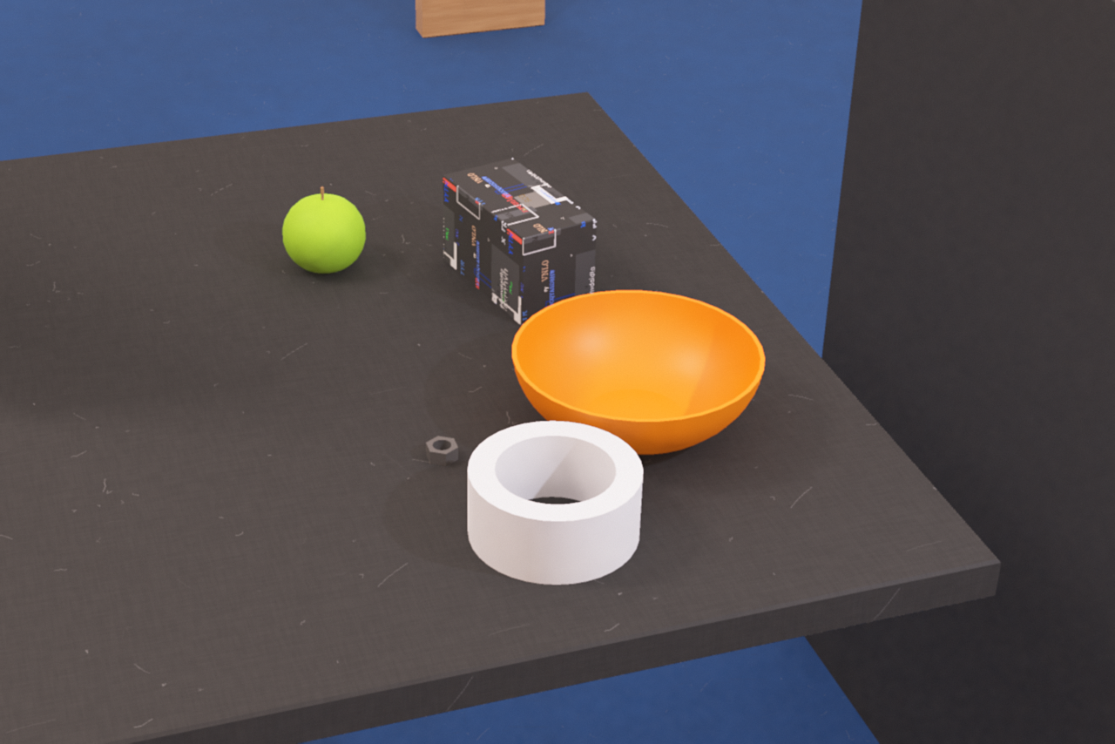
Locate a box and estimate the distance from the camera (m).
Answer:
(516,238), 1.409 m

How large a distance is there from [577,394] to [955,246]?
1.876ft

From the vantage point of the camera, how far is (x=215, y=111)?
347.7cm

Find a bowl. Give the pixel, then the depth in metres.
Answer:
(638, 367), 1.375 metres

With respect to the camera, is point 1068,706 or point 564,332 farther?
point 1068,706

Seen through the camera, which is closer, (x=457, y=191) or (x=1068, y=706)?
(x=457, y=191)

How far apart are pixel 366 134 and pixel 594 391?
47.3 centimetres

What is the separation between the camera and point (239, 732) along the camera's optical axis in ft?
3.52

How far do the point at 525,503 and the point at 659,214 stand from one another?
0.50 meters

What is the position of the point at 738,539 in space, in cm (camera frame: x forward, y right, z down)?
(122.1, 11.5, 10.6)

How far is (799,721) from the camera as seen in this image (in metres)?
2.13

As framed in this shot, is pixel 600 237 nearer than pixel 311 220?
No

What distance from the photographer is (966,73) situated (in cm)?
171.4

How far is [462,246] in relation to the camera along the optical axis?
1491mm

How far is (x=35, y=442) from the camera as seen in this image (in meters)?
1.29

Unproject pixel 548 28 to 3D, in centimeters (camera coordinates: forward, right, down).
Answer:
(386.0, -1.8, -69.0)

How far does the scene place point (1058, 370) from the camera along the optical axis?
1.64 meters

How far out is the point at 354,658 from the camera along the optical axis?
1.11m

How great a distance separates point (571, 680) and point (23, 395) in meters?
0.46
